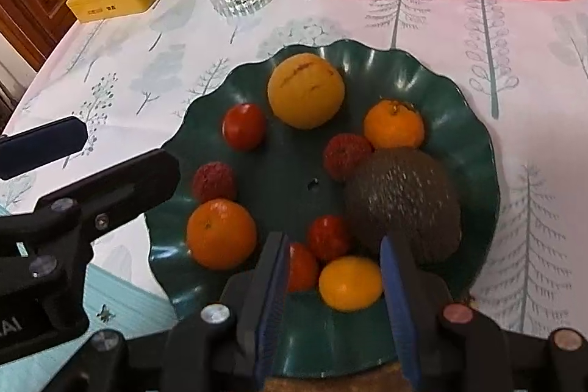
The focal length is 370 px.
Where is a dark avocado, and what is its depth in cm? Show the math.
Position in the image: (399, 189)
Edge pixels: (345, 208), (458, 204)
Span in the image = √((458 - 345)² + (208 - 204)²) = 113 px
Actual span ≈ 6.0 cm
Distance from the camera = focal length · actual span / span in the image = 370 · 6.0 / 113 = 19.6 cm
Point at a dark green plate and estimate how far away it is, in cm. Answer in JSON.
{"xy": [283, 184], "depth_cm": 25.9}
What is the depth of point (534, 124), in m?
0.250
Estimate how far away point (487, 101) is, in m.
0.269
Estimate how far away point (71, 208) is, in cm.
8.2
